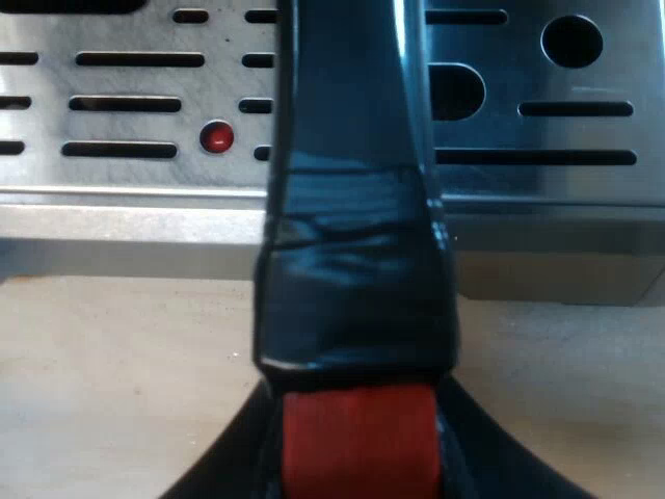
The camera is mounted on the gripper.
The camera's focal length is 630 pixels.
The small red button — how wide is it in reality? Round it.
about 1 cm
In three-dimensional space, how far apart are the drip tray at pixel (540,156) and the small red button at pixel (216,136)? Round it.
about 10 cm
